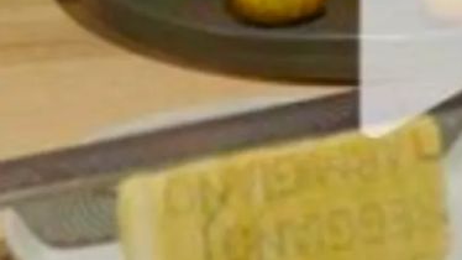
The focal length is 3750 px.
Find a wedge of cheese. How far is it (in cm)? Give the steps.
Location: (285, 225)
Edges: (125, 258), (444, 198)
Span in the image = √((444 − 125)² + (258 − 198)²) = 325 px
Physical span ≈ 12.3 cm
Distance from the camera = focal length × physical span / span in the image = 3750 × 12.3 / 325 = 141.9 cm
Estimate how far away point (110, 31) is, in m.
1.717
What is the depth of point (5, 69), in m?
1.674
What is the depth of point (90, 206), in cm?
147.9
